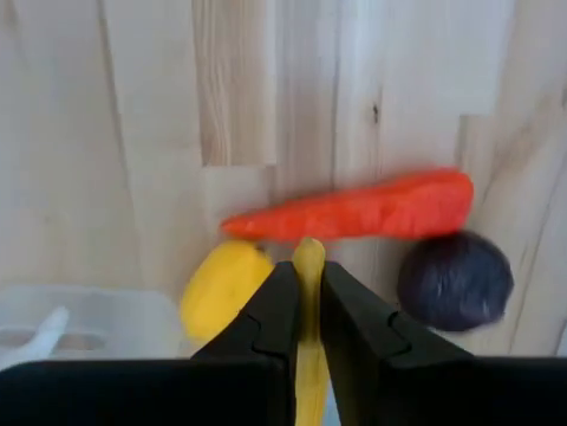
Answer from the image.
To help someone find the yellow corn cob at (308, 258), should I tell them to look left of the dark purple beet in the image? yes
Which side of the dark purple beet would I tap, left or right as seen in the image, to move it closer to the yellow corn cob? right
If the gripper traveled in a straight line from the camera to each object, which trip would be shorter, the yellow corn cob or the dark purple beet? the yellow corn cob
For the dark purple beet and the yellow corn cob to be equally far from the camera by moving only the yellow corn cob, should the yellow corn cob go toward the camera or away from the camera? away from the camera
